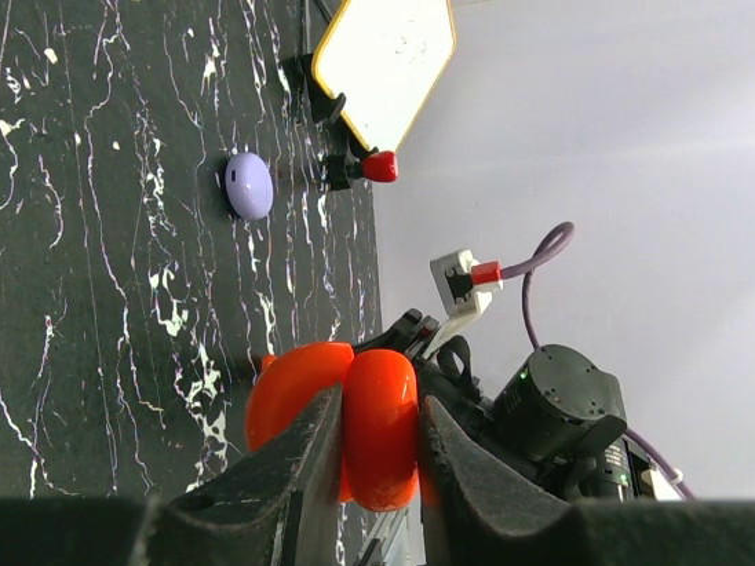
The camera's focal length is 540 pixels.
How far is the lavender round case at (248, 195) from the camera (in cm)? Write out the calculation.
Actual size ≈ 4.7 cm
Edges: (248, 153), (248, 219)
Size in the image = 219 - 153 = 66 px
Distance = focal length * actual size / size in the image = 540 * 4.7 / 66 = 38.5 cm
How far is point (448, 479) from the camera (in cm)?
8.6
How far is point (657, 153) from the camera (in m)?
0.756
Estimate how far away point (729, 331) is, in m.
0.761
